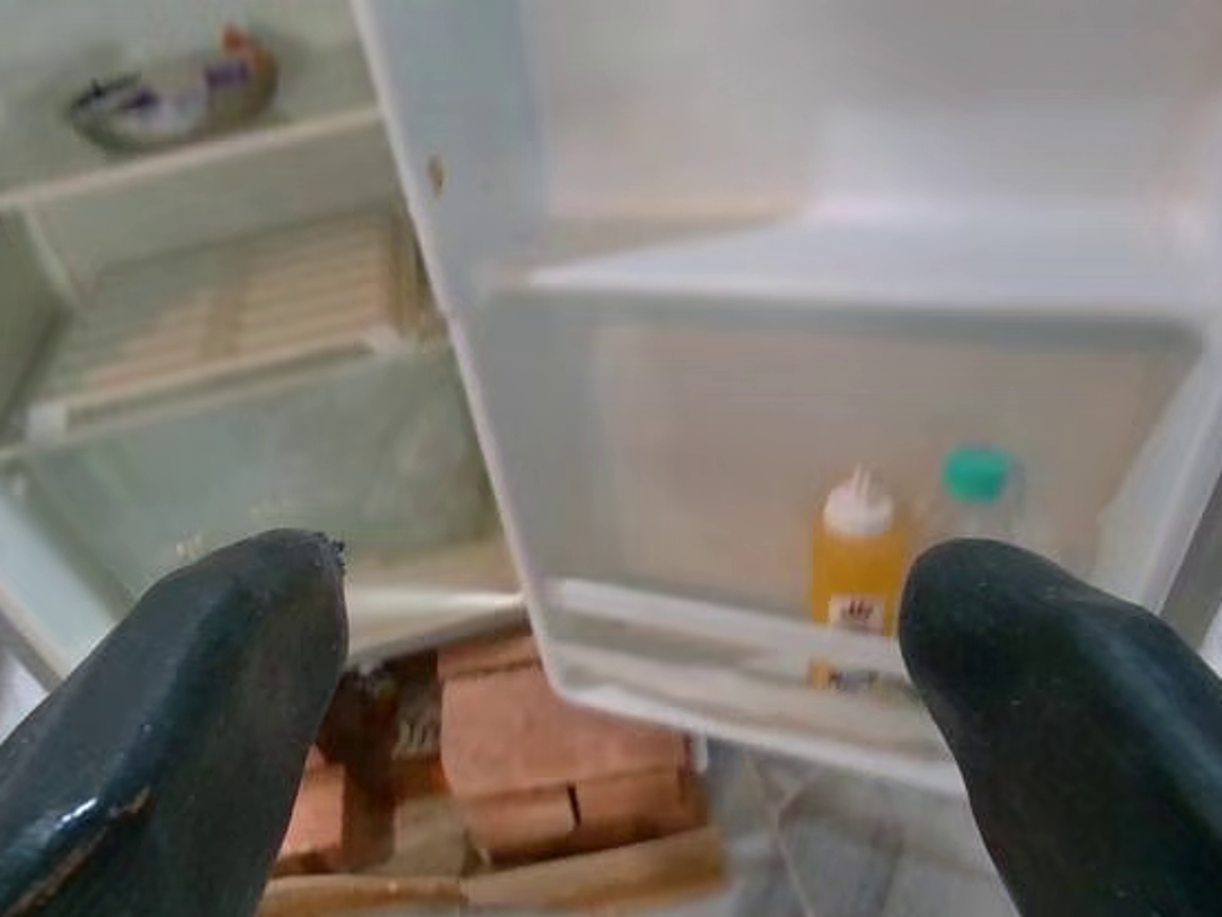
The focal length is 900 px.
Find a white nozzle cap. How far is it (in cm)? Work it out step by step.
Pixel: (858, 509)
Edge pixels: (836, 486), (878, 535)
Size in pixels = sqrt((878 - 836)^2 + (535 - 486)^2) = 65 px
Physical size: about 3.8 cm
Distance from the camera = focal length * physical size / size in pixels = 900 * 3.8 / 65 = 52.6 cm
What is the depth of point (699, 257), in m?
0.442
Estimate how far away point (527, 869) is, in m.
0.837
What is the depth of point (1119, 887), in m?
0.069
